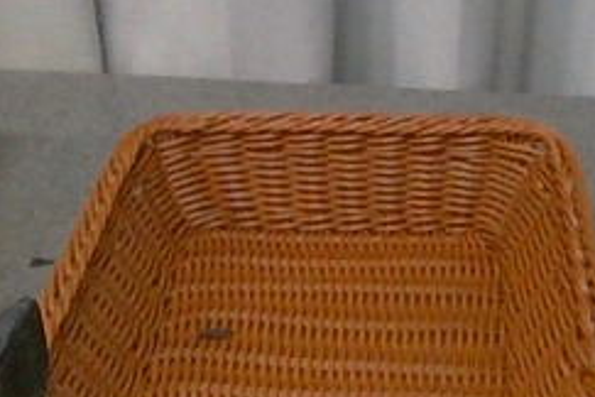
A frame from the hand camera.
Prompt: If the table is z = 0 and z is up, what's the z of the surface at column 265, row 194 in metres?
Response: roughly 0.032 m

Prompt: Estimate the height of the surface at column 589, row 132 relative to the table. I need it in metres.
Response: roughly 0.000 m

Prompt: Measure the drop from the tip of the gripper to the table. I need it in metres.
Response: roughly 0.276 m

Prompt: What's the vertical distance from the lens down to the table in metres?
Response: roughly 0.345 m

